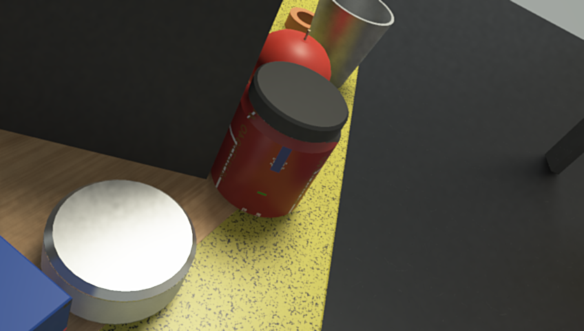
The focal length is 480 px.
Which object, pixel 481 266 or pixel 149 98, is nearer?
pixel 149 98

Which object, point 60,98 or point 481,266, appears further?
point 481,266

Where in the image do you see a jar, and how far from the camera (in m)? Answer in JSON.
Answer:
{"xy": [279, 138], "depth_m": 0.316}

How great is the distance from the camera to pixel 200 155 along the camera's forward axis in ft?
1.18

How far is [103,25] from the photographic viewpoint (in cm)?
28.1

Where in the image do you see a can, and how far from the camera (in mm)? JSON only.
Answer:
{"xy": [118, 249], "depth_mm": 266}

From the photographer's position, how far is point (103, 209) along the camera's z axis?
0.28 metres

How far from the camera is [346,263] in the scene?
1.38 m

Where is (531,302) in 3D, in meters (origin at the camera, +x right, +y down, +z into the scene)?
(0.802, 0.458, 1.598)

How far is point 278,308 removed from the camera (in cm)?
32.5

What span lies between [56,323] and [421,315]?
1301 millimetres

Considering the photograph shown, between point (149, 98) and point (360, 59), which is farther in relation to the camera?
point (360, 59)

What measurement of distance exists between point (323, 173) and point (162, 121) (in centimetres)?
16.6

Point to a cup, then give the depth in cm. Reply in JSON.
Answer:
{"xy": [348, 32], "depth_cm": 49.0}

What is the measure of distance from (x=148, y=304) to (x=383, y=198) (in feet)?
4.77

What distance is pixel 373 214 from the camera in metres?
1.58

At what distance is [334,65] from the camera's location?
52.3 centimetres

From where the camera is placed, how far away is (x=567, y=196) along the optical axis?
2.23 meters

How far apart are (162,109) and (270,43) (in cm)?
14.8

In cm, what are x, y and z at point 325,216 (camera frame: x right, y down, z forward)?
(2.8, 4.3, 40.5)
